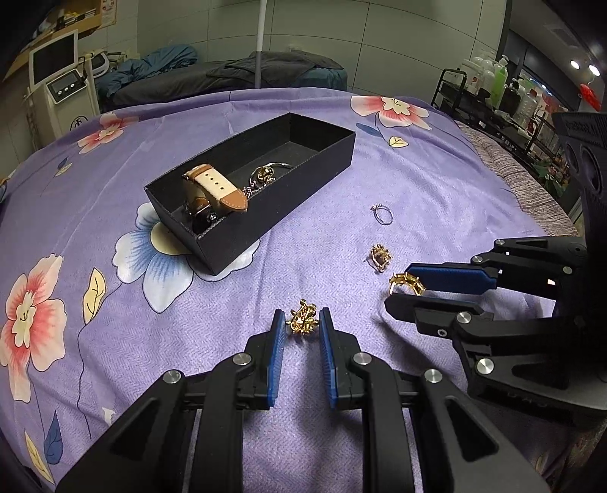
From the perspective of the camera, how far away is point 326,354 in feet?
0.288

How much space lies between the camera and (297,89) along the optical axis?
0.388 metres

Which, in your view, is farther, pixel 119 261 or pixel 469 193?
pixel 469 193

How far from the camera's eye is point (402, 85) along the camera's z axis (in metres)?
0.958

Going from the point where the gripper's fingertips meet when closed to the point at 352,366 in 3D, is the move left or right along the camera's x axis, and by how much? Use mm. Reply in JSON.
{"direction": "right", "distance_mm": 18}

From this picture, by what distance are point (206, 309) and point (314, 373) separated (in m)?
0.079

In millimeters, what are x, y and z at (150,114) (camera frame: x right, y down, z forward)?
(-323, -299, 344)

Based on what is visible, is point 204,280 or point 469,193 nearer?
point 204,280

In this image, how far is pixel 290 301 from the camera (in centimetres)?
14.8

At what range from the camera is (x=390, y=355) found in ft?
0.409

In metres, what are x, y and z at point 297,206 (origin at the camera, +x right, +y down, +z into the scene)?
(-0.005, -0.045, 0.206)

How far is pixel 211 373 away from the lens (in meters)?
0.071

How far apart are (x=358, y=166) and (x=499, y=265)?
192 millimetres

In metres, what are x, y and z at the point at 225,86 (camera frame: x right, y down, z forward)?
(-0.292, -0.642, 0.672)

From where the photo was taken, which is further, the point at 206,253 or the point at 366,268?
the point at 366,268

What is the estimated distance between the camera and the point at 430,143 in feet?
0.986

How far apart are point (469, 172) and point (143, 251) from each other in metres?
0.415

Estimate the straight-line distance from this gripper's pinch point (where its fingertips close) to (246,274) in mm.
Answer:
55

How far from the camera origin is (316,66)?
0.696 metres

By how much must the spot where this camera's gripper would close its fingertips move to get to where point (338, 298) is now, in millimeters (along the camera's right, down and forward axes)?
(24, -7, 18)

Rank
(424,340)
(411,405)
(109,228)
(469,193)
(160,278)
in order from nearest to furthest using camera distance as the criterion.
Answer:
(411,405) → (424,340) → (160,278) → (109,228) → (469,193)

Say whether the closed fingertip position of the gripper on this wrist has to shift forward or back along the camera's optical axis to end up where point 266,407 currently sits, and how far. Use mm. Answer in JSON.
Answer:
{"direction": "back", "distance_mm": 63}

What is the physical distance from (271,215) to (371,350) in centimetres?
12.2

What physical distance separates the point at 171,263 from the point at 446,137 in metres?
0.461

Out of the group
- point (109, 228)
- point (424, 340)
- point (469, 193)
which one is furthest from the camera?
point (469, 193)

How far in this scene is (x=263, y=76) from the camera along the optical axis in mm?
629

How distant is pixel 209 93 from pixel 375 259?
97.0 centimetres
